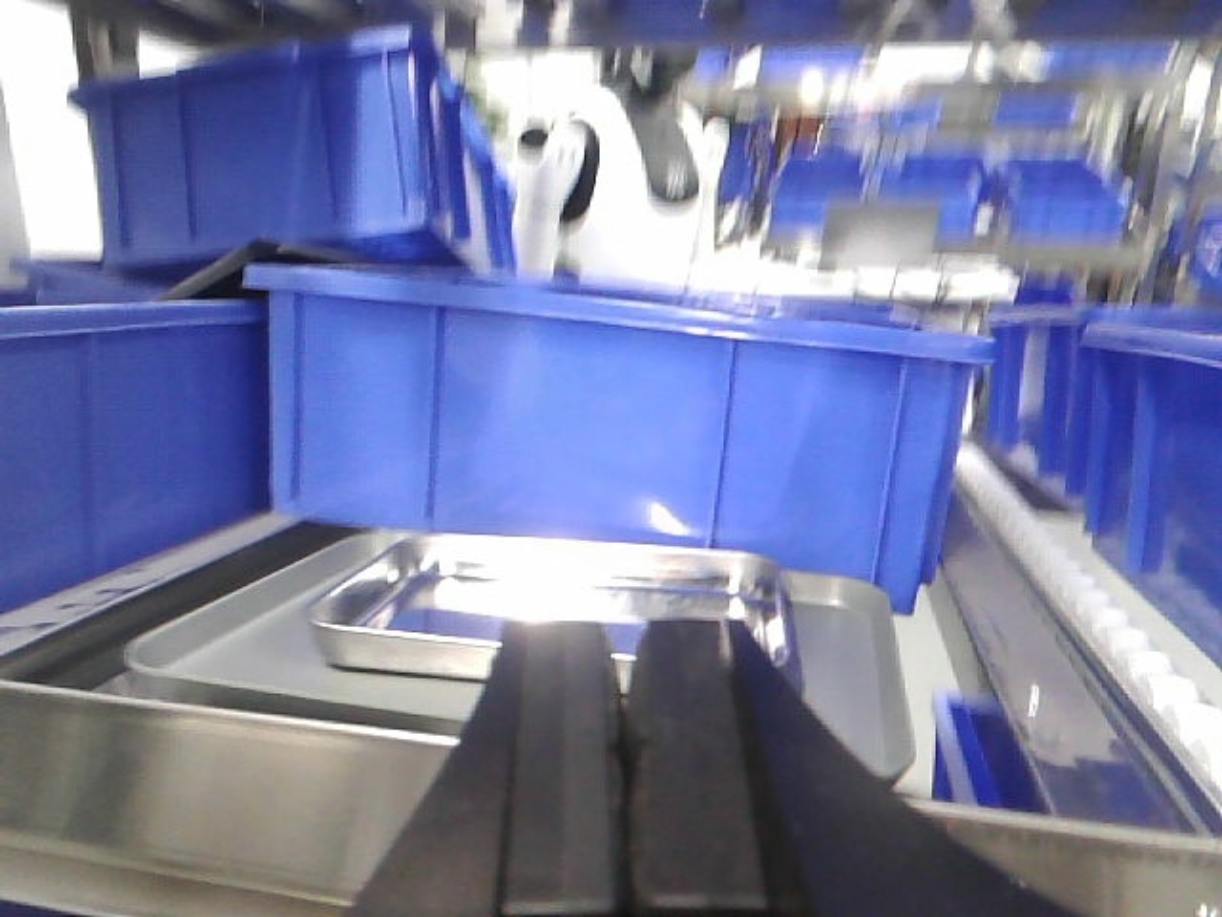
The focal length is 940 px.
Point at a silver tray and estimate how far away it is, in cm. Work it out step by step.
Pixel: (426, 610)
Endpoints: (314, 606), (787, 609)
Span in pixels = √((787 - 314)² + (609 - 606)²) = 473 px
True span ≈ 25.8 cm
Distance from the camera = focal length × true span / span in pixels = 940 × 25.8 / 473 = 51.3 cm
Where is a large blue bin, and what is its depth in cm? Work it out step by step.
Pixel: (443, 405)
Endpoints: (274, 379), (949, 475)
Span in pixels = √((949 - 274)² + (475 - 379)²) = 682 px
True span ≈ 43.6 cm
Distance from the camera = focal length × true span / span in pixels = 940 × 43.6 / 682 = 60.1 cm
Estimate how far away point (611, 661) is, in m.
0.109
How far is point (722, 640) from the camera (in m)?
0.107
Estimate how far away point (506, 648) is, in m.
0.108
